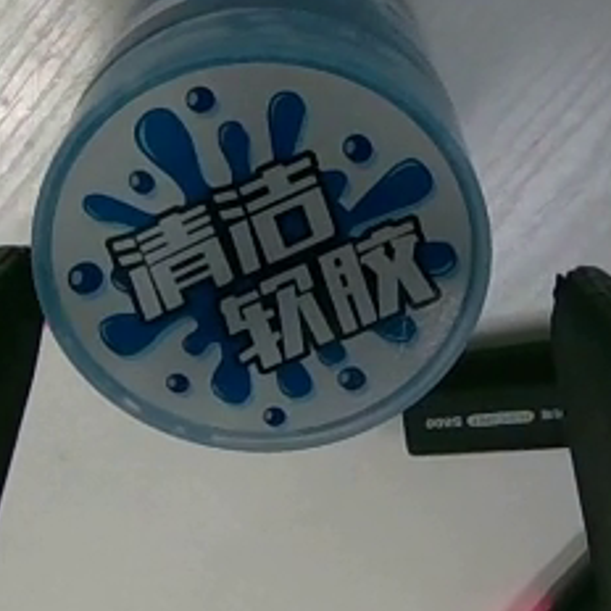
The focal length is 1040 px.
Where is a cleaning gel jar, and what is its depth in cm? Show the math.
Position in the image: (267, 246)
Opposite edges: (37, 275), (456, 130)
Apparent span = √((456 - 37)² + (275 - 130)²) = 443 px
Real span ≈ 6.1 cm
Distance = focal length · real span / apparent span = 1040 · 6.1 / 443 = 14.3 cm
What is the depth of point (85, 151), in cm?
13.7
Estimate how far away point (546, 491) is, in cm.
24.9
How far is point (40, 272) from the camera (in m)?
0.14
